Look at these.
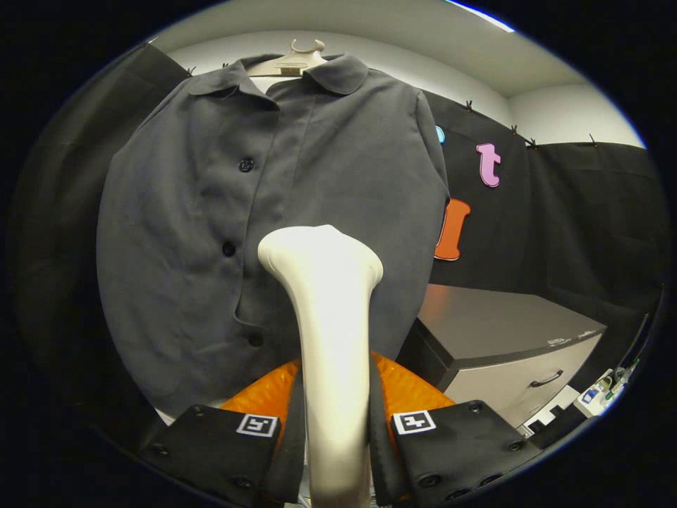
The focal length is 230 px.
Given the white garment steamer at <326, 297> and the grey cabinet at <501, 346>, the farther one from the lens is the grey cabinet.
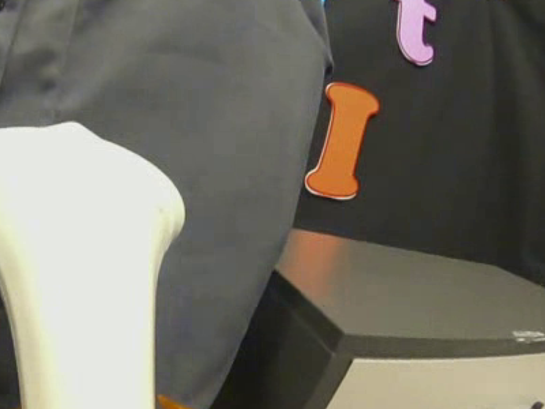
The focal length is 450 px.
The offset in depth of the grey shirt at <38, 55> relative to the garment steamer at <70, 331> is 12.8 cm.
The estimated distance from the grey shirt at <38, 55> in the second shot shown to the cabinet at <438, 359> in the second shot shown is 37.1 cm.
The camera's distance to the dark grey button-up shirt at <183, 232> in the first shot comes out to 21.2 cm.
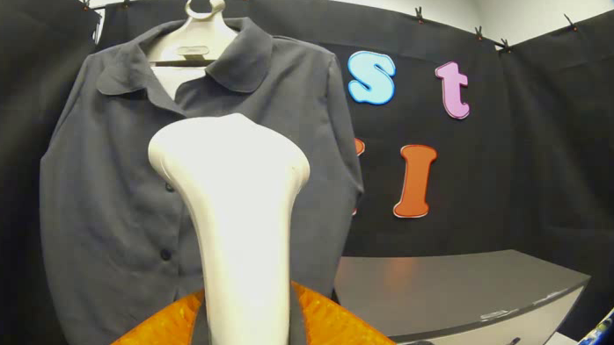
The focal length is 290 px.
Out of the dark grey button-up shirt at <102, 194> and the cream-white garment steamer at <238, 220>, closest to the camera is the cream-white garment steamer.
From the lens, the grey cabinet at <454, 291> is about 43.0 cm away.
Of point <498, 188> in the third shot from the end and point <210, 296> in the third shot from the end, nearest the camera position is point <210, 296> in the third shot from the end.
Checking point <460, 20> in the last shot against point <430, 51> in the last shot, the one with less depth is point <430, 51> in the last shot.
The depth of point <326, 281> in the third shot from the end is 13.0 cm.
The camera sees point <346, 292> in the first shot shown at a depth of 12.9 cm.
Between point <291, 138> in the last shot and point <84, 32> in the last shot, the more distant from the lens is point <84, 32> in the last shot.
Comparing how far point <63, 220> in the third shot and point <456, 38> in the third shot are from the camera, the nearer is point <63, 220> in the third shot.
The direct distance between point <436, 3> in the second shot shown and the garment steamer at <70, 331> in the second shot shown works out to 160.1 cm.
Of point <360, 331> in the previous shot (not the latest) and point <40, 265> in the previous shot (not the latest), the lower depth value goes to point <40, 265> in the previous shot (not the latest).
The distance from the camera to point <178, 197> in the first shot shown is 20.7 cm.
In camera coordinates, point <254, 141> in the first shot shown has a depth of 21.6 cm.
